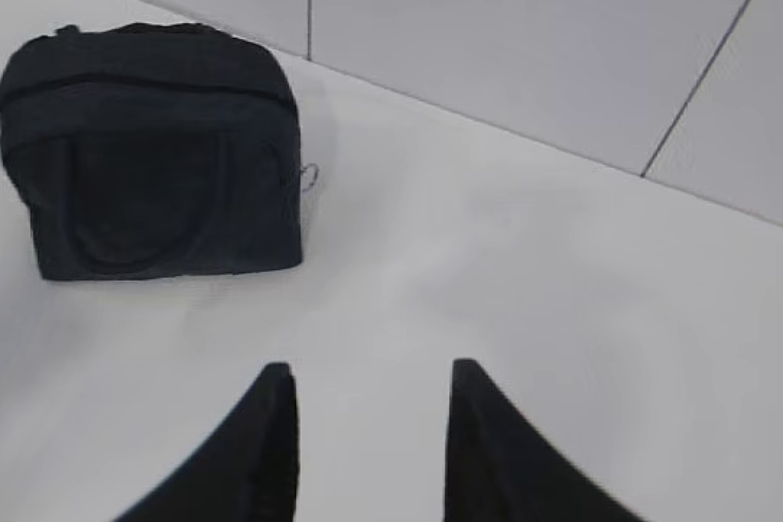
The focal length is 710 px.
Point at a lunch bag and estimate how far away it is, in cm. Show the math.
Position in the image: (149, 151)
Opposite edges: (2, 157), (300, 145)
Size in the image = √((300 - 2)² + (157 - 145)²) = 298 px
Real size ≈ 22.7 cm
Distance from the camera = focal length × real size / size in the image = 710 × 22.7 / 298 = 54.1 cm
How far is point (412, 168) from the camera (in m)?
0.783
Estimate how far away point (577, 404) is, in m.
0.629
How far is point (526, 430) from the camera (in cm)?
9.5
